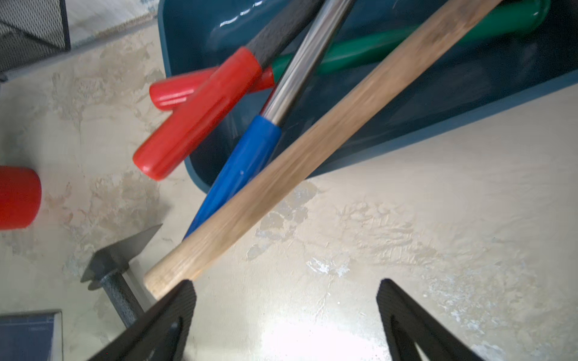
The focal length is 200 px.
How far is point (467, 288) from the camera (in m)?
0.19
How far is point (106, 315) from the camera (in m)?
0.31
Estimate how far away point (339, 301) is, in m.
0.22
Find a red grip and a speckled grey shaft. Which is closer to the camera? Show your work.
Red grip: pixel (199, 114), depth ≈ 14.3 cm
Speckled grey shaft: pixel (290, 21), depth ≈ 16.5 cm
Comparison: 14.3 < 16.5
Closer to the camera: red grip
